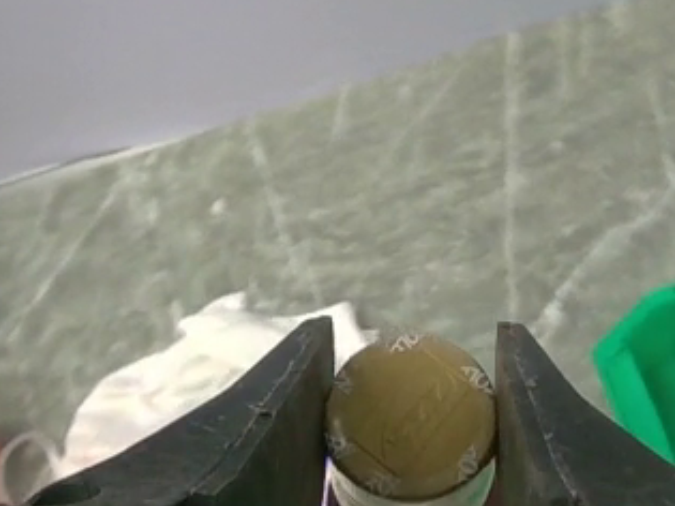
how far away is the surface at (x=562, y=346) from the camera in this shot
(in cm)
54.2cm
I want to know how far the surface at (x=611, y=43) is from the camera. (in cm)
66.4cm
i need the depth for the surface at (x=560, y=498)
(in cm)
7.3cm
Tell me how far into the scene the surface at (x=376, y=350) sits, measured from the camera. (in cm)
14.6cm
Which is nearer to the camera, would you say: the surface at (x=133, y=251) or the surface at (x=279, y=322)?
The surface at (x=279, y=322)
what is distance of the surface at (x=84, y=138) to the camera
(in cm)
77.2cm
